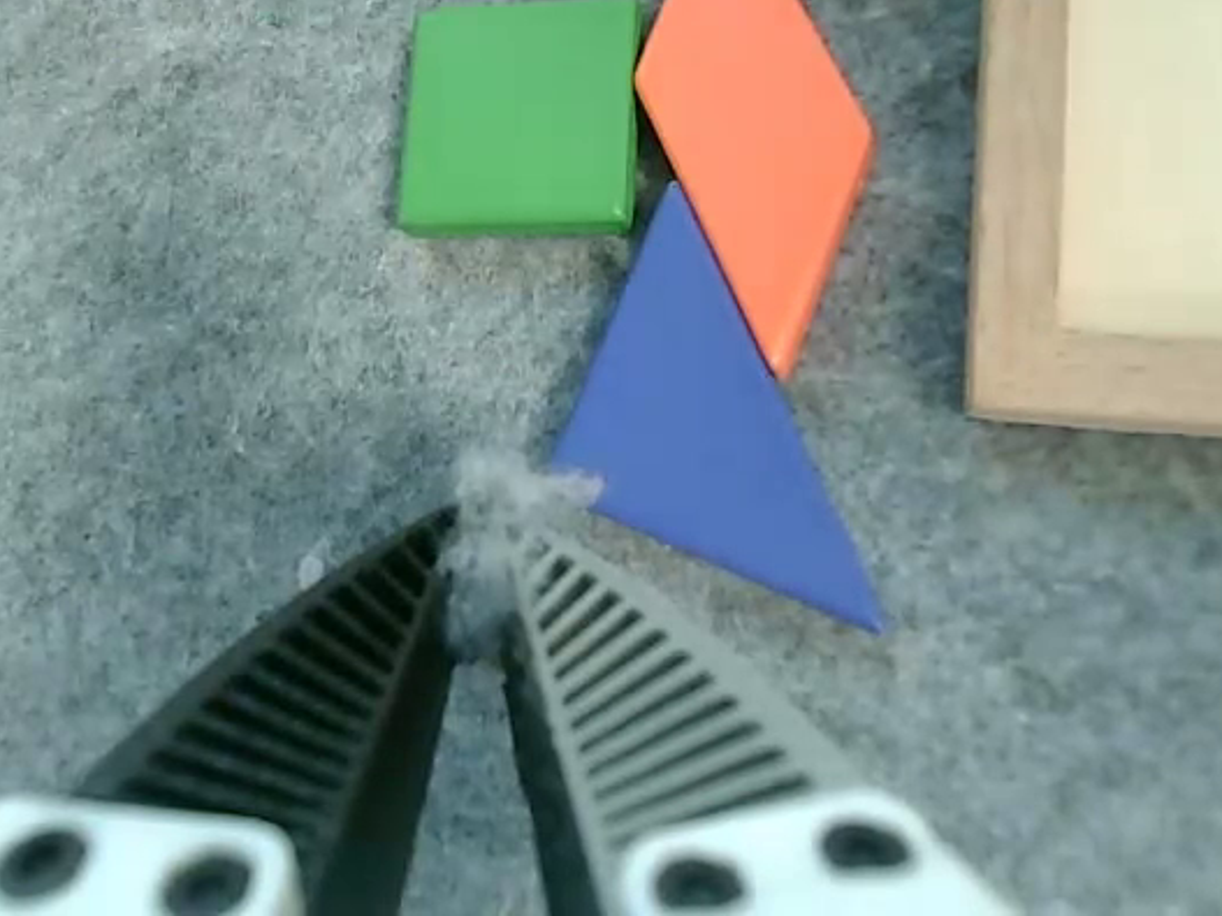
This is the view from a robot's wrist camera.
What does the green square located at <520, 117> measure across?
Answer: 0.037 m.
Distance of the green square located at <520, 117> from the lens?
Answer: 0.156 m.
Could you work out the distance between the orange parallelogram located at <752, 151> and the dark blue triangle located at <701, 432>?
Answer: 0.039 m.
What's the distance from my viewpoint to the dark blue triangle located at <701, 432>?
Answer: 0.138 m.
